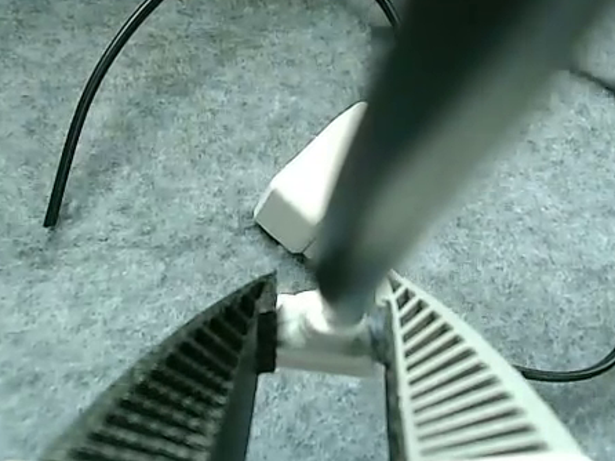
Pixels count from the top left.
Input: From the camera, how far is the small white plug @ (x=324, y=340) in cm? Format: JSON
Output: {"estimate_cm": 12.7}
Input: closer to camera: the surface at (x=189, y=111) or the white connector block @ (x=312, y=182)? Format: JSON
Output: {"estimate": "white connector block @ (x=312, y=182)"}
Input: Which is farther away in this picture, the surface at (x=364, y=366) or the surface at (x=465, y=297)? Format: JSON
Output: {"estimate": "surface at (x=465, y=297)"}
